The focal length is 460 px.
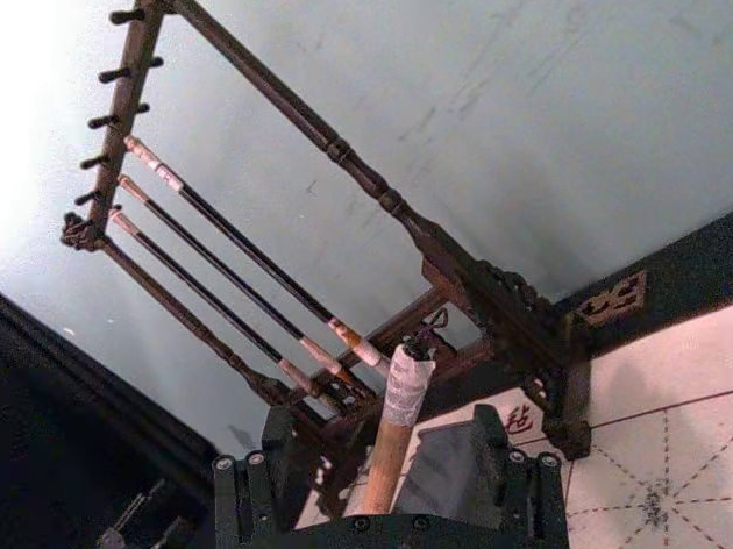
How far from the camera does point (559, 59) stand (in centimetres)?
28.0

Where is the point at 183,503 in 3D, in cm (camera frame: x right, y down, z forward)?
(-37.6, 46.9, 92.8)

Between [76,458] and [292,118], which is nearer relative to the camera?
[292,118]

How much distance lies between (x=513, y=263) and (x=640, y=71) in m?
0.16

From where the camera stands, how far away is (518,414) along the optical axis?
30.7 centimetres

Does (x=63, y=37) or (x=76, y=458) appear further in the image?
(x=76, y=458)

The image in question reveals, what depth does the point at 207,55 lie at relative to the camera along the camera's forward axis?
1.262 ft

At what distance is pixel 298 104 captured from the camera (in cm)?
24.7

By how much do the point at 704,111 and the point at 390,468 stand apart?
26.7 centimetres

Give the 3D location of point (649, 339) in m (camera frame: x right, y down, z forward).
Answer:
(0.161, 0.037, 0.259)

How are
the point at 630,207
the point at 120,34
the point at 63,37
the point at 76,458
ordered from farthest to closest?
the point at 76,458 → the point at 63,37 → the point at 120,34 → the point at 630,207

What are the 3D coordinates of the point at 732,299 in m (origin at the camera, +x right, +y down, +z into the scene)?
(0.186, 0.013, 0.232)

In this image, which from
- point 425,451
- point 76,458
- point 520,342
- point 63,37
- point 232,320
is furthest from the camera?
point 76,458

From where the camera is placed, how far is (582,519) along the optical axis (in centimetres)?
21.2

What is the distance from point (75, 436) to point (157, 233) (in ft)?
1.94

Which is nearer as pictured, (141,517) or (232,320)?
(232,320)

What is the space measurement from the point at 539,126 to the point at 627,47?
0.213 feet

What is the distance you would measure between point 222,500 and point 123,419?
96.6 centimetres

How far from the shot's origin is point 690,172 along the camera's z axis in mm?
286

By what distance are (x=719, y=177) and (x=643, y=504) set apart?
20.5 centimetres

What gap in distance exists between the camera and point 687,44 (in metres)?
0.25

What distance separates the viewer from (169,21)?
381 mm

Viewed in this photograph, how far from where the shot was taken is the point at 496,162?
336 mm
